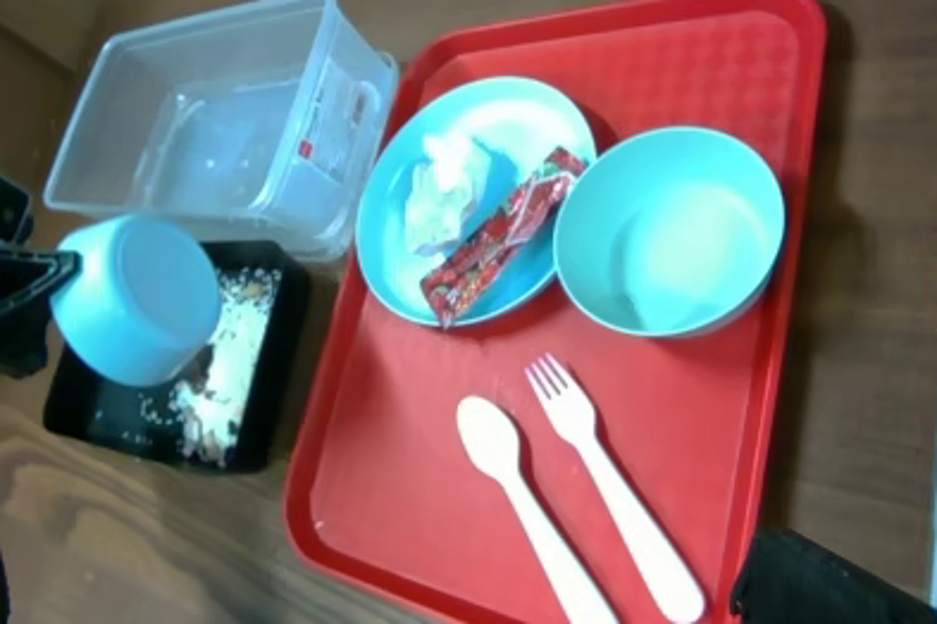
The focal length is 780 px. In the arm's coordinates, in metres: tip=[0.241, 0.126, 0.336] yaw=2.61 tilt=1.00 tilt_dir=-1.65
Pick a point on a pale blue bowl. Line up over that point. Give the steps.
Pale blue bowl: at (671, 222)
Where the gripper would land: (796, 616)
Gap right in the image ≈ -0.024 m
Gap up in the image ≈ 0.213 m
Image right, in the arm's axes = (cos(yaw), sin(yaw)) = (cos(2.61), sin(2.61)) = (-0.862, 0.507)
Image up, in the arm's axes = (-sin(yaw), cos(yaw)) = (-0.507, -0.862)
Move = gap right × image right + gap up × image up = -0.024 × (-0.862, 0.507) + 0.213 × (-0.507, -0.862) = (-0.087, -0.196) m
Goal = tip + move = (0.241, 0.126) + (-0.087, -0.196) = (0.154, -0.070) m
Length of the move = √((-0.087)² + (-0.196)²) = 0.214 m
Lined up already (within 0.02 m)? 0.214 ≥ 0.02, so no
